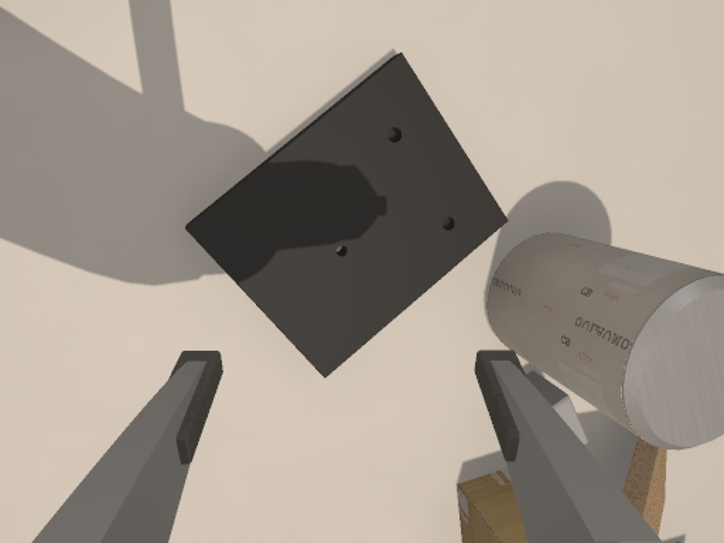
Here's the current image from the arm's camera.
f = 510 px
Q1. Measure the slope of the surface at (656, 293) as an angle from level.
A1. 90°

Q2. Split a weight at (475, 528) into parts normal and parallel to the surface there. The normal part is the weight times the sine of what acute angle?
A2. 0°

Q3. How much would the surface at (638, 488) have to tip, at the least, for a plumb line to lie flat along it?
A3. 0°

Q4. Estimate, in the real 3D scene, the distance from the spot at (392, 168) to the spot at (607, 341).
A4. 5 inches

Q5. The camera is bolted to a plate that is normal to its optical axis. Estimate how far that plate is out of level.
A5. 21°

